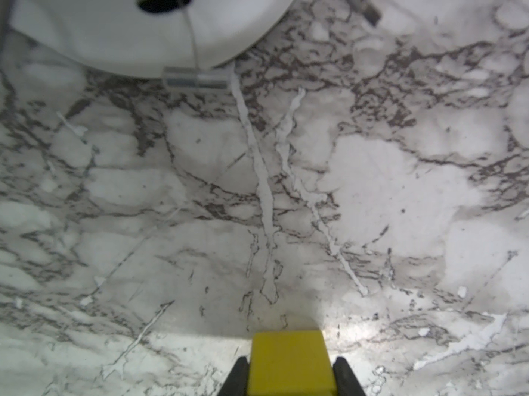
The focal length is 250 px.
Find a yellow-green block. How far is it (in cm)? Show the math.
Pixel: (291, 379)
Edge pixels: (247, 389), (336, 389)
Size in the image = 336 - 247 = 89 px
Physical size ≈ 2.8 cm
Depth = focal length * physical size / size in the image = 250 * 2.8 / 89 = 7.9 cm
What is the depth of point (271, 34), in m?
0.08
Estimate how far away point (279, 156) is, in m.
0.09
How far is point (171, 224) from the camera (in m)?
0.09
